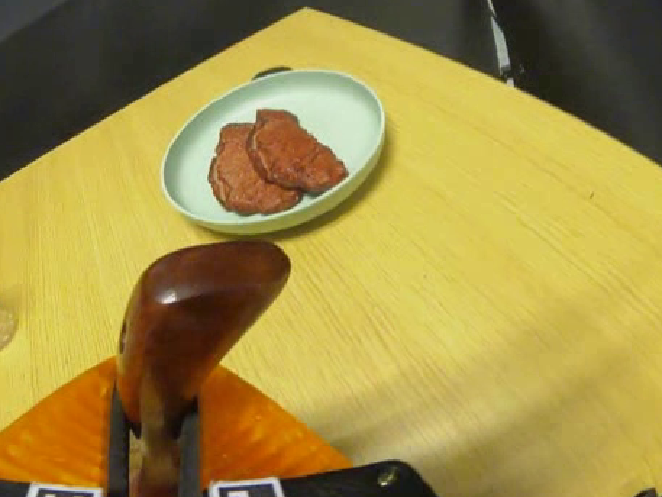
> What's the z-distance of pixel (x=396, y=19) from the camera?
68.9 cm
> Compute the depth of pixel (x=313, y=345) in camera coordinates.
27.0 cm
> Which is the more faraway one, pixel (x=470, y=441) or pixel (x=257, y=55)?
Pixel (x=257, y=55)
